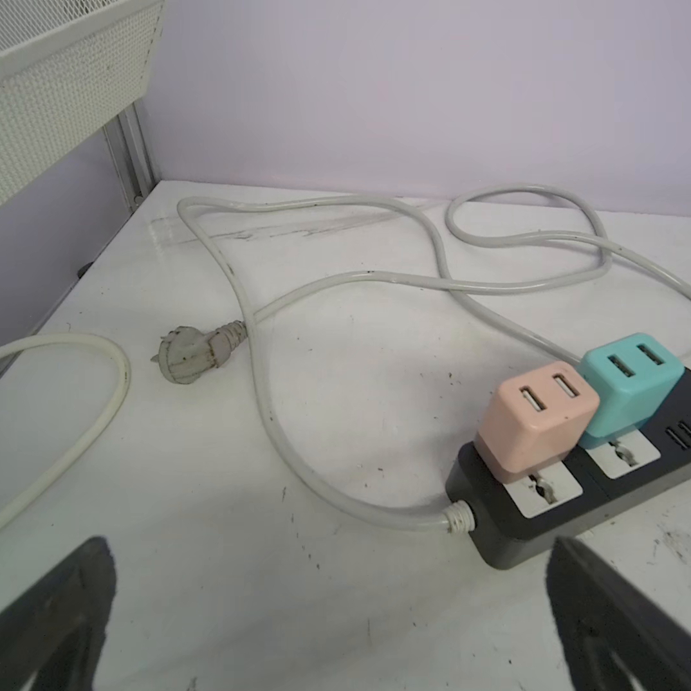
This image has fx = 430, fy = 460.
Query: From the middle of the image, which direction, right or left, should a sideways sweep go so that it meets the black socket strip on its way to the border?
Result: right
Query: In the camera image, which way should you not move to go from the black socket strip toward the pink plug seen at column 534, row 418, right or left?
Result: right
Query: To keep the teal plug seen at column 628, row 381 in the shot while discarding one half, right or left, which half goes?
Result: left
Query: Would the teal plug seen at column 628, row 381 sit on the left once the photo is rotated through 180 degrees?
Result: yes
Query: Suppose the image is mirrored across its horizontal midline. Is the pink plug seen at column 534, row 418 then left or right of centre?
Result: right
